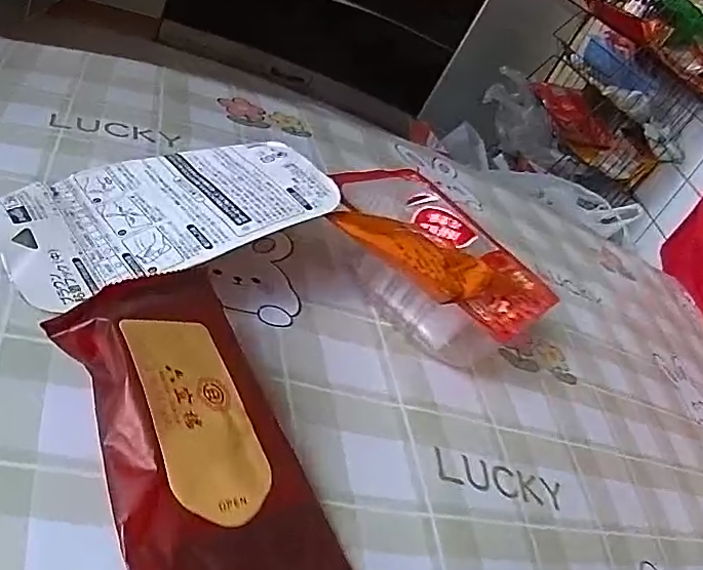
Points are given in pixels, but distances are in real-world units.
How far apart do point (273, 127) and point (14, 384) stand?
349 millimetres

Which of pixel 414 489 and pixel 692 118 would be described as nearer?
pixel 414 489

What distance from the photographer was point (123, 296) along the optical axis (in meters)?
0.240

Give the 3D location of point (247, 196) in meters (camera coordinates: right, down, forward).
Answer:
(-0.051, -0.046, 0.316)

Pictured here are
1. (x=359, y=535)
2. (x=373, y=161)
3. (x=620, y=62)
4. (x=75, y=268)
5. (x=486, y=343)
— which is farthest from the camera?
(x=620, y=62)

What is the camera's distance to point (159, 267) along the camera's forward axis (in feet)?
0.905

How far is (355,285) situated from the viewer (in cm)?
38.5

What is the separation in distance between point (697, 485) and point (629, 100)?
1280 mm

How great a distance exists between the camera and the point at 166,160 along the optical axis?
0.339 metres

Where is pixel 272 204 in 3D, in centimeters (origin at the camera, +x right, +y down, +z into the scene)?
(-3.8, -4.1, 31.3)

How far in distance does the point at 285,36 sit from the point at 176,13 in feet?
1.187

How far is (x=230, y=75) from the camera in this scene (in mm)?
1942

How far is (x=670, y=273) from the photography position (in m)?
1.143

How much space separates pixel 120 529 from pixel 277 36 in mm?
2024

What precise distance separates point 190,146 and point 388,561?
311 mm

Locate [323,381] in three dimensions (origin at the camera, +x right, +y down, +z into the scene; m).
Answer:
(-0.013, 0.047, 0.306)

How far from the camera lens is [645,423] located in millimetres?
462

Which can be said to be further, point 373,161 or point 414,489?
point 373,161

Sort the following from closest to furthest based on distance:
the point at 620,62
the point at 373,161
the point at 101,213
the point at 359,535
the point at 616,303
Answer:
the point at 359,535, the point at 101,213, the point at 373,161, the point at 616,303, the point at 620,62

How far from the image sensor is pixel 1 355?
9.00 inches

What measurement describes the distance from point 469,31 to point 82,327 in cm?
199.4

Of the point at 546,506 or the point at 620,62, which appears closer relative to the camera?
the point at 546,506

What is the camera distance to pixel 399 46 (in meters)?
2.015
